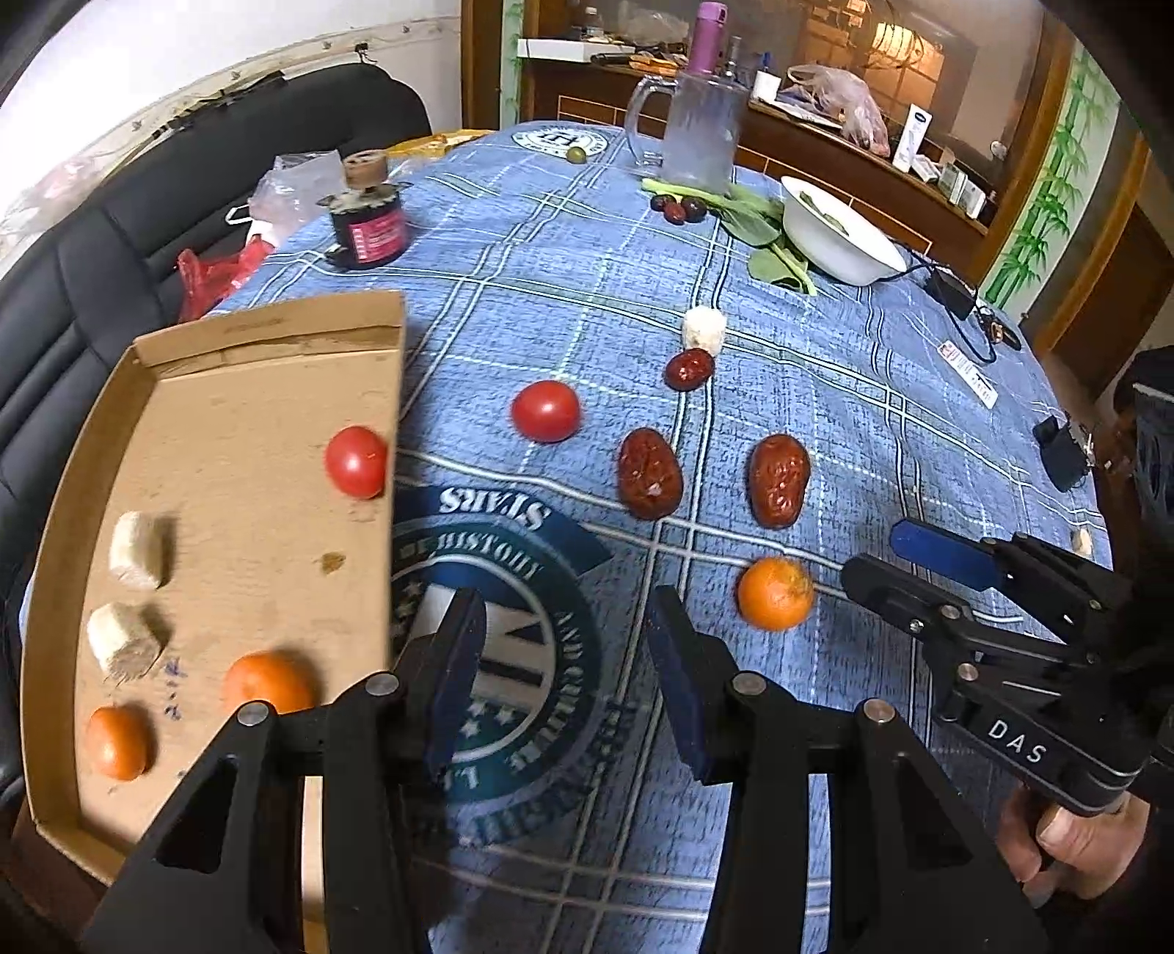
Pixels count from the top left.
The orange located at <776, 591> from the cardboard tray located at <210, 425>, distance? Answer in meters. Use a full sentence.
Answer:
The actual distance between the orange located at <776, 591> and the cardboard tray located at <210, 425> is close to 0.30 meters.
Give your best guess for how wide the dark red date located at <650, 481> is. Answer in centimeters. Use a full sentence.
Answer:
In reality, the dark red date located at <650, 481> is 3 centimeters wide.
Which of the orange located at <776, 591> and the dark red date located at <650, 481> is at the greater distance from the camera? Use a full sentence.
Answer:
Of the two, the orange located at <776, 591> and the dark red date located at <650, 481>, the farther is the dark red date.
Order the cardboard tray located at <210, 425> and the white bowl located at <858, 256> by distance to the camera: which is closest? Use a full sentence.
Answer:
Between the white bowl located at <858, 256> and the cardboard tray located at <210, 425>, the nearer to the camera turns out to be the cardboard tray.
